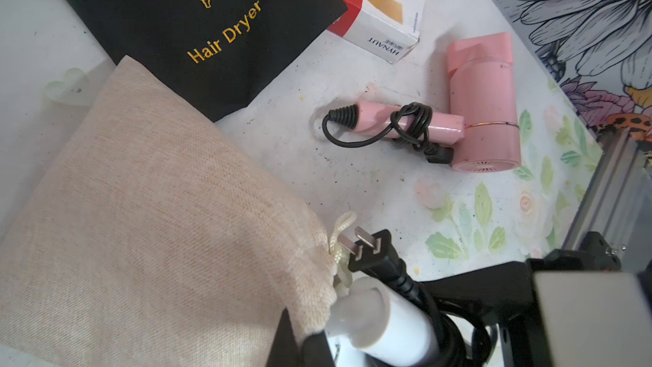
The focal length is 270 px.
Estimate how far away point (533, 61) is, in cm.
42.7
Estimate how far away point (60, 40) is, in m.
0.233
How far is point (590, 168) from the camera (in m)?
0.430
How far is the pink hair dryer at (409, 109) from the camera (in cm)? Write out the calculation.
True span ≈ 21.7 cm
Endpoints: (324, 117), (515, 100)
Span in pixels = sqrt((515 - 324)^2 + (117 - 100)^2) = 192 px
Depth = focal length * true span / span in pixels = 270 * 21.7 / 192 = 30.5 cm
